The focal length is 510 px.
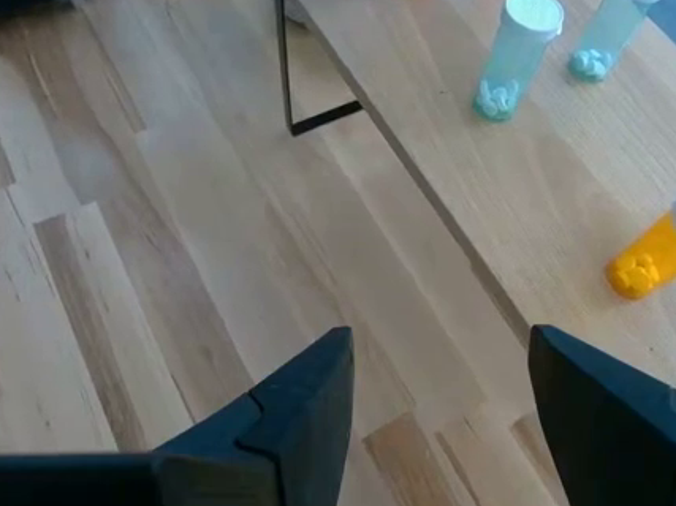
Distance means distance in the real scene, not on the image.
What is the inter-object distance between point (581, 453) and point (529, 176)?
0.194 metres

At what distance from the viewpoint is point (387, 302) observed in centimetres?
37.5

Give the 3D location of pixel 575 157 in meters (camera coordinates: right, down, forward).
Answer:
(0.125, -0.050, 0.256)

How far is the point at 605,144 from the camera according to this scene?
260 millimetres

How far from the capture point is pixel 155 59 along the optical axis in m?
0.467

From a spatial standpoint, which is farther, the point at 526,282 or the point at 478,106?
the point at 478,106

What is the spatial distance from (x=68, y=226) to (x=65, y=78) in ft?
0.468

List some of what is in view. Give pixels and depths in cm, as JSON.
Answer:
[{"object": "shelf", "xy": [550, 196], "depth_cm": 24.5}]

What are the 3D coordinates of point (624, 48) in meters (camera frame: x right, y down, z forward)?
(0.158, -0.114, 0.266)

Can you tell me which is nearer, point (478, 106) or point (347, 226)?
point (478, 106)

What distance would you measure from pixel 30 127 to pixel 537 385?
17.83 inches

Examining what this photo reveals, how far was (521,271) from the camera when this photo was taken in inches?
8.94

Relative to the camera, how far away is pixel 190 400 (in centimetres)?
34.4

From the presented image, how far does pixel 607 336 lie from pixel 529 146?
0.104 meters

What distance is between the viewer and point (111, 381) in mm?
348

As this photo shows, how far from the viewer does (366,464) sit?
32.9 centimetres

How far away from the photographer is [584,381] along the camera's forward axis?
0.250 feet

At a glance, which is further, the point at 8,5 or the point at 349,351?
the point at 8,5
